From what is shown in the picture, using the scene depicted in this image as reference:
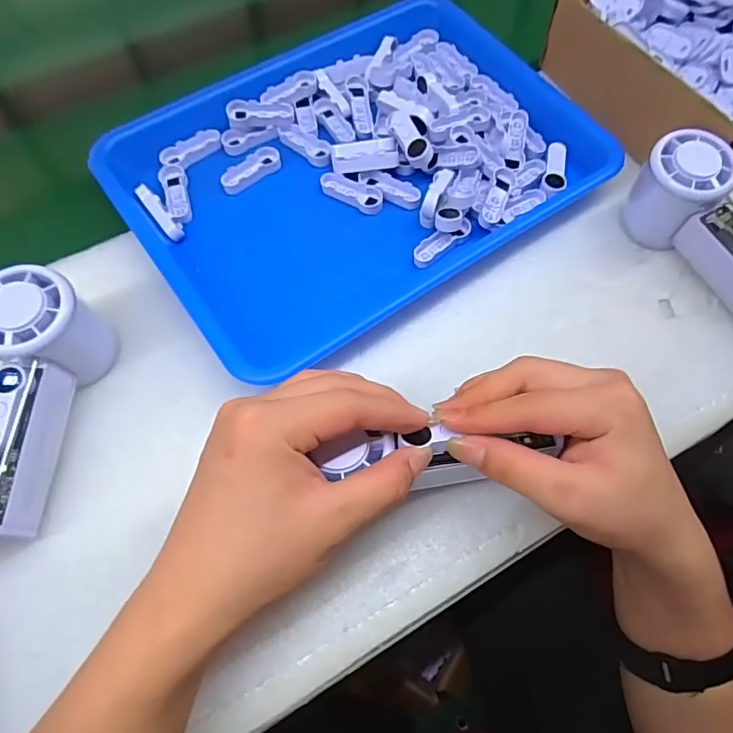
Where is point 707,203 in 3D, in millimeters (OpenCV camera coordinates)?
(231, -109, 337)

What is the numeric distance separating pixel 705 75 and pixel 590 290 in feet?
0.79

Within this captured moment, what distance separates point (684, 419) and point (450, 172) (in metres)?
0.24

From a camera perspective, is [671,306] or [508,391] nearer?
[508,391]

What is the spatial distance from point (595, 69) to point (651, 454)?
344 mm

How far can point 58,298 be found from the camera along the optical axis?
315mm

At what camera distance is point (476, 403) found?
26.1 cm

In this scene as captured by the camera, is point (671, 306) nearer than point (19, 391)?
No

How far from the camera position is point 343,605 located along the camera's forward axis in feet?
0.89

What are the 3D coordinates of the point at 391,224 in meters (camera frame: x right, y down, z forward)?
(0.022, -0.105, 0.398)

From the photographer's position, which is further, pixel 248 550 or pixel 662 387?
pixel 662 387

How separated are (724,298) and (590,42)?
0.754 feet

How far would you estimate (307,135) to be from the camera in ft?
1.43

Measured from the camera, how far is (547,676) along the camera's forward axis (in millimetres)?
385

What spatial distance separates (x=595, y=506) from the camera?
0.23 metres

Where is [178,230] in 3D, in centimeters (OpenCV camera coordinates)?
(-13.4, -9.6, 39.4)

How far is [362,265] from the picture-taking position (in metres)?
0.38

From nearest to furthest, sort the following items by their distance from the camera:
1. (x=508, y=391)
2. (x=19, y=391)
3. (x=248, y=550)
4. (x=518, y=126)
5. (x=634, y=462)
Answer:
1. (x=248, y=550)
2. (x=634, y=462)
3. (x=508, y=391)
4. (x=19, y=391)
5. (x=518, y=126)

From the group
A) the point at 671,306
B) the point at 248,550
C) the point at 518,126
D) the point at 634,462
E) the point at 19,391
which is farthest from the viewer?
the point at 518,126

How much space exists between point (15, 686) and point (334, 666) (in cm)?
18.0

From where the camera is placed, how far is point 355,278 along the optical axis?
0.38 m

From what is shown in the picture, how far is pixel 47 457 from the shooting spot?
31.1 cm

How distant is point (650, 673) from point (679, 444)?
147 mm
